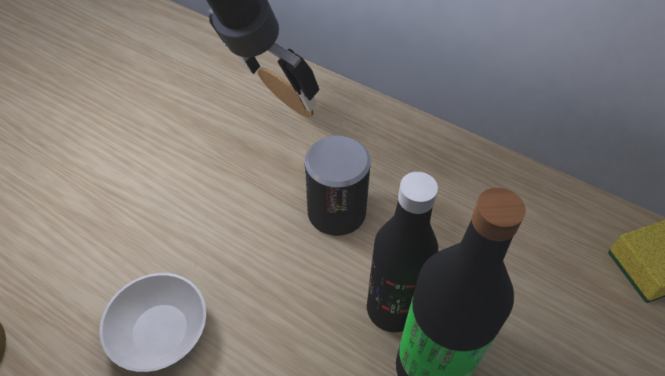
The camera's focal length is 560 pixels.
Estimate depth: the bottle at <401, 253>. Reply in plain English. The camera is 49.0 cm from the bottle at <401, 253>.
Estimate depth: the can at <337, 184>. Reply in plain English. The camera is 60.0 cm from the can at <337, 184>.
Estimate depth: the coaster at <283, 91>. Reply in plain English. The camera is 71.7 cm from the coaster at <283, 91>.
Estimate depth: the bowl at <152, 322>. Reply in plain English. The camera is 61.6 cm from the bowl at <152, 322>.
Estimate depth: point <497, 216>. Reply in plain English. The camera is 34.4 cm from point <497, 216>.
